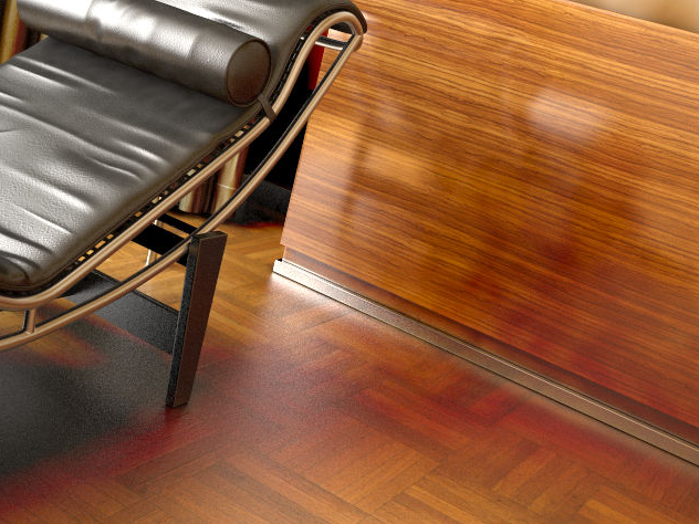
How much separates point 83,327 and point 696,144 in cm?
135

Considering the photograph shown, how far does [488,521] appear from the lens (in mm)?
1748

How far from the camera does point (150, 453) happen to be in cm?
172

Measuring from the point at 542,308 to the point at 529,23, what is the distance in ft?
2.17

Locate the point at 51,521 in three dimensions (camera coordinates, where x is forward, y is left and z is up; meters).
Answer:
(1.50, 0.43, -0.37)

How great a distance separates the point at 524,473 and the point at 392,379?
0.40 m

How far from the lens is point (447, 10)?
2286 millimetres

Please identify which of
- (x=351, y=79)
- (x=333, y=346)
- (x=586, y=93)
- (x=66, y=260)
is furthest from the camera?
(x=351, y=79)

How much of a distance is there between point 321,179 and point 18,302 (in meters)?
1.17

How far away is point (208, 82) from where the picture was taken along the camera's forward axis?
5.70 feet

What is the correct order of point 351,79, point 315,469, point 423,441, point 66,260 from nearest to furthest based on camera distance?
point 66,260 < point 315,469 < point 423,441 < point 351,79

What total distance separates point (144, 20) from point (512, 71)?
2.84 ft

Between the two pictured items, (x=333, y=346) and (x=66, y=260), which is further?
(x=333, y=346)

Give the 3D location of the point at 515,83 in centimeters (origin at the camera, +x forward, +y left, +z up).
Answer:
(222, -39, 41)

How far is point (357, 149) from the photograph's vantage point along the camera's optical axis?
2.48 m

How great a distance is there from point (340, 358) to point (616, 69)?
0.90 m

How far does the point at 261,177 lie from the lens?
1.88 metres

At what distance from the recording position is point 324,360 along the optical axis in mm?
2227

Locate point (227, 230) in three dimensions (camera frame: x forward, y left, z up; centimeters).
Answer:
(294, 36, 10)

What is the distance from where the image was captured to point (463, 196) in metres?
2.34

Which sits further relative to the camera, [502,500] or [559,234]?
[559,234]

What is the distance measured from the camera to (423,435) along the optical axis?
78.7 inches

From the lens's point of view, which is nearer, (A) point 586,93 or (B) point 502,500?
(B) point 502,500
